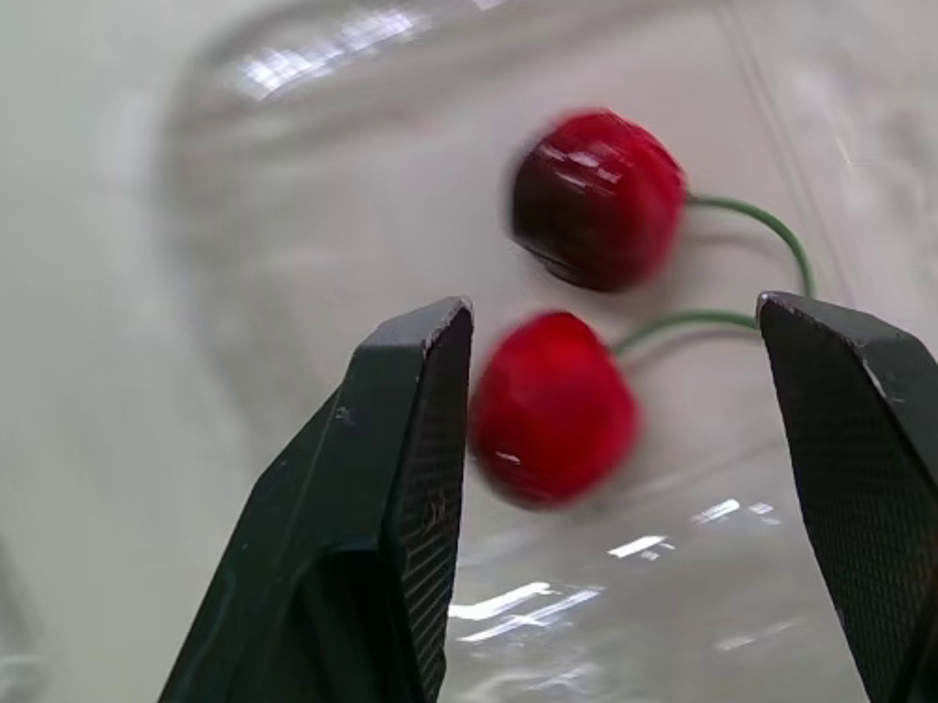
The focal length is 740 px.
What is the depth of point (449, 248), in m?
0.141
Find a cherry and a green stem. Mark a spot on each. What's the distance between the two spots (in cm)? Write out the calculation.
Cherry: pixel (599, 186), depth ~ 13.0 cm
Green stem: pixel (725, 317), depth ~ 14.1 cm
Gap in the image plane ~ 3.4 cm
Depth gap = 14.1 - 13.0 = 1.1 cm
Distance = sqrt(gap in the image plane**2 + depth gap**2) = sqrt(3.4**2 + 1.1**2) = 3.6 cm
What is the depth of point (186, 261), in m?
0.141
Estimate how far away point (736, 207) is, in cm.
14.1
